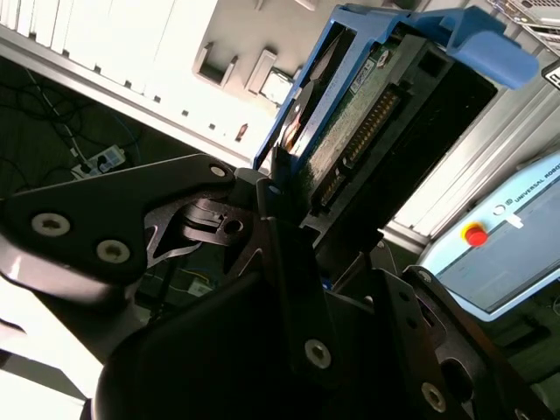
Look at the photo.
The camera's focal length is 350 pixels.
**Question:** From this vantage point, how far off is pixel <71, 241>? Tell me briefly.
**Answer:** Along the camera's viewing axis, pixel <71, 241> is 6.7 centimetres out.

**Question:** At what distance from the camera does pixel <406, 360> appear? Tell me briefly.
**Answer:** From the viewpoint of this photo, pixel <406, 360> is 7.7 centimetres away.

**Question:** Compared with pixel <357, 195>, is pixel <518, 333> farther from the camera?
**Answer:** Yes

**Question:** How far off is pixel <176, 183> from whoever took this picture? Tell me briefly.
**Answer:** The distance between the lens and pixel <176, 183> is 9.8 centimetres.

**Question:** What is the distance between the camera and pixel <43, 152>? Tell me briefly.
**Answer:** From the viewpoint of this photo, pixel <43, 152> is 137.9 centimetres away.

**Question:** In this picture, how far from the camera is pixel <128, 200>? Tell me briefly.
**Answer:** The distance from the camera to pixel <128, 200> is 8.3 centimetres.

